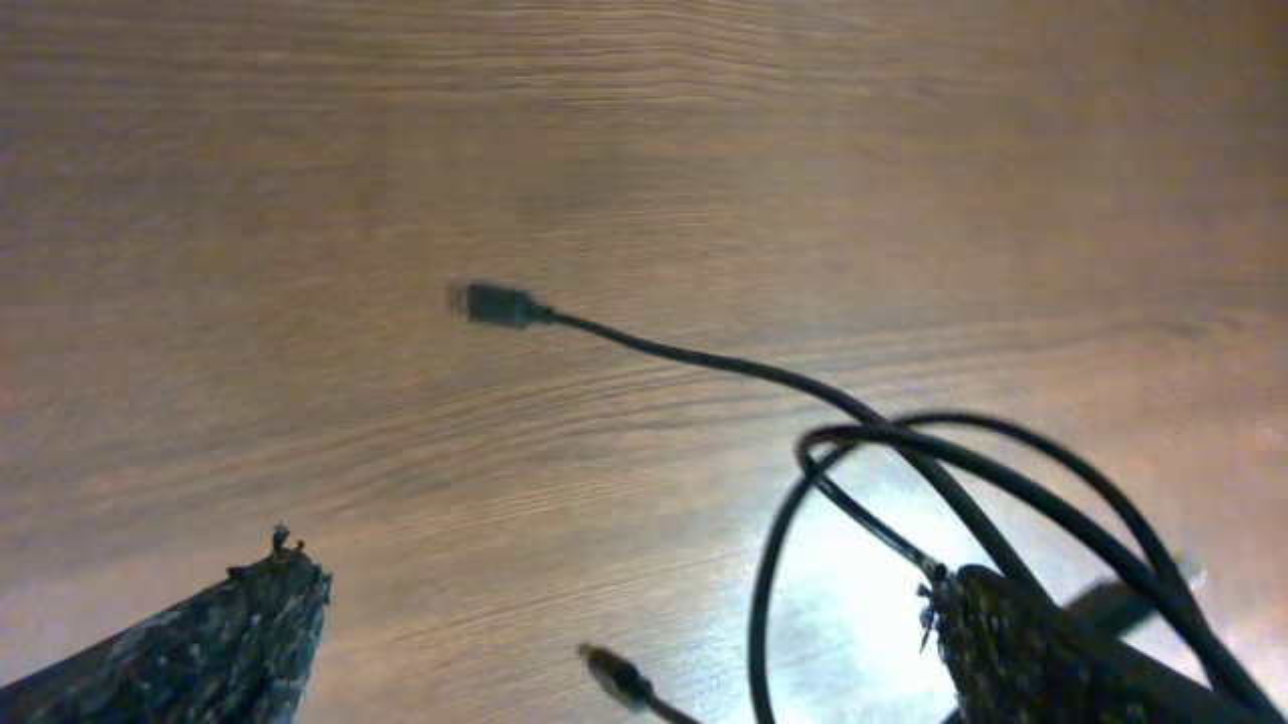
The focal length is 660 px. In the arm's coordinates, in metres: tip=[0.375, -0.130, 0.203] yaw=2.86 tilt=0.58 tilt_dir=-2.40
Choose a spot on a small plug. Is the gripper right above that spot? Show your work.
Small plug: pixel (486, 302)
Where the gripper would land: (491, 447)
Offset right in the image ≈ -0.003 m
Offset up in the image ≈ 0.066 m
Image right, in the arm's axes = (cos(yaw), sin(yaw)) = (cos(2.86), sin(2.86)) = (-0.961, 0.278)
Image up, in the arm's axes = (-sin(yaw), cos(yaw)) = (-0.278, -0.961)
Move = offset right × image right + offset up × image up = -0.003 × (-0.961, 0.278) + 0.066 × (-0.278, -0.961) = (-0.015, -0.064) m
Goal = tip + move = (0.375, -0.130) + (-0.015, -0.064) = (0.360, -0.194) m
Length of the move = √((-0.015)² + (-0.064)²) = 0.066 m
Lined up (within 0.02 m)? 0.066 ≥ 0.02, so no
